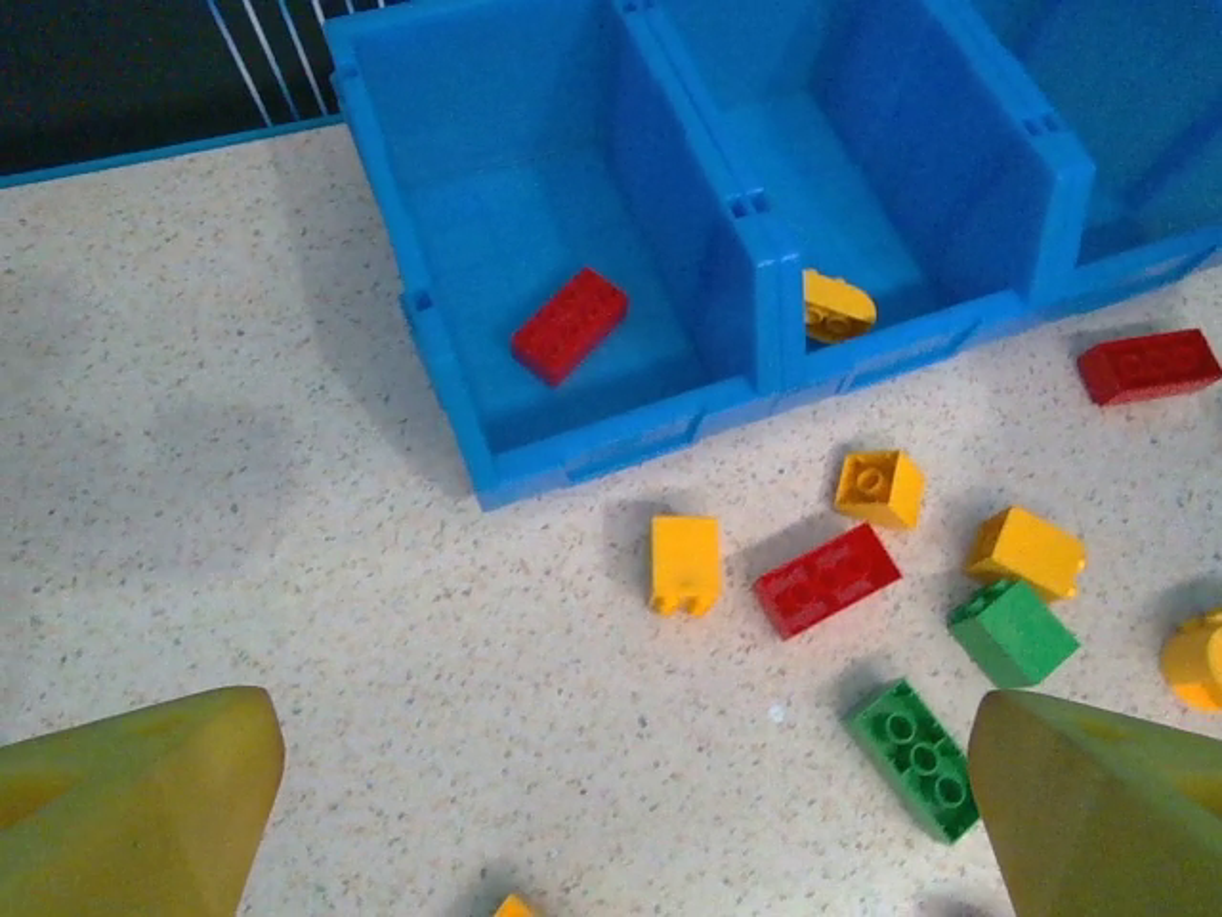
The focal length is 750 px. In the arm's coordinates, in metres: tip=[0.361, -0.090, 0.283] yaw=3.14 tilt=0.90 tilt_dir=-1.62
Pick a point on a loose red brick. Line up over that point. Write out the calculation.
Loose red brick: at (825, 579)
Spot straight below the gripper: (590, 773)
Offset right in the image ~ 0.111 m
Offset up in the image ~ 0.086 m
Image right, in the arm's axes = (cos(yaw), sin(yaw)) = (cos(3.14), sin(3.14)) = (-1.000, 0.002)
Image up, in the arm's axes = (-sin(yaw), cos(yaw)) = (-0.002, -1.000)
Move = offset right * image right + offset up * image up = 0.111 * (-1.000, 0.002) + 0.086 * (-0.002, -1.000) = (-0.111, -0.086) m
Target = tip + move = (0.361, -0.090) + (-0.111, -0.086) = (0.250, -0.176) m
Length of the move = sqrt((-0.111)**2 + (-0.086)**2) = 0.140 m
Lined up before the move (within 0.02 m)? 0.140 >= 0.02, so no
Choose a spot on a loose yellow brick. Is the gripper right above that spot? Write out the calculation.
Loose yellow brick: at (684, 564)
Spot straight below the gripper: (590, 773)
Offset right in the image ~ 0.041 m
Offset up in the image ~ 0.090 m
Image right, in the arm's axes = (cos(yaw), sin(yaw)) = (cos(3.14), sin(3.14)) = (-1.000, 0.002)
Image up, in the arm's axes = (-sin(yaw), cos(yaw)) = (-0.002, -1.000)
Move = offset right * image right + offset up * image up = 0.041 * (-1.000, 0.002) + 0.090 * (-0.002, -1.000) = (-0.041, -0.090) m
Target = tip + move = (0.361, -0.090) + (-0.041, -0.090) = (0.320, -0.180) m
Length of the move = sqrt((-0.041)**2 + (-0.090)**2) = 0.099 m
Lined up (within 0.02 m)? 0.099 >= 0.02, so no
